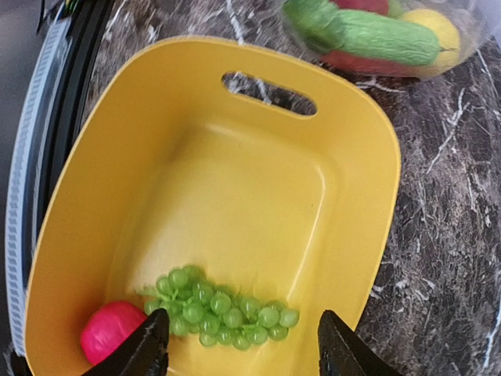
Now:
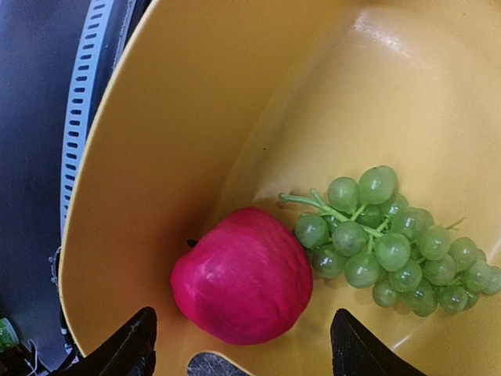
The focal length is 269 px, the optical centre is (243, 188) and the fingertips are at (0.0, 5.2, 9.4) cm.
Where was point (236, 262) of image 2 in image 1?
[106, 328]
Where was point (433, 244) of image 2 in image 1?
[215, 305]
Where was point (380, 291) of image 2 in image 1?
[200, 336]
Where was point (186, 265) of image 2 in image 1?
[85, 333]
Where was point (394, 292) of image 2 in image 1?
[209, 336]
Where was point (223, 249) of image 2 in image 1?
[100, 323]
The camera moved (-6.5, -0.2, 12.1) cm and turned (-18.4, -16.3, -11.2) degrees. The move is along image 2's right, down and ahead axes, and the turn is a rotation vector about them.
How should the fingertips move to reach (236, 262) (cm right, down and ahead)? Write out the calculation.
In image 1: (106, 328)
Lens distortion: too large to triangulate
Estimated depth ≈ 11.3 cm
Right of the camera = (x − centre x) × depth ÷ focal length = (236 − 243) × 11.3 ÷ 269 = -0.3 cm
Down from the camera = (y − centre y) × depth ÷ focal length = (262 − 188) × 11.3 ÷ 269 = 3.1 cm
Offset = (right, down, depth) − fingertips = (-0.3, 3.1, 11.3) − (0.0, 5.2, 9.4) = (-0.3, -2.1, 1.9) cm
Between the fingers? no
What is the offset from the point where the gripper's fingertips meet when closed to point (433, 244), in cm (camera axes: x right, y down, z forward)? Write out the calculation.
In image 1: (215, 305)
Lens distortion: too large to triangulate
Estimated depth ≈ 10.9 cm
Right of the camera ≈ 9.5 cm
Down from the camera ≈ 2.8 cm
Offset = (right, down, depth) − fingertips = (9.5, 2.8, 10.9) − (0.0, 5.2, 9.4) = (9.5, -2.4, 1.5) cm
Between the fingers? no
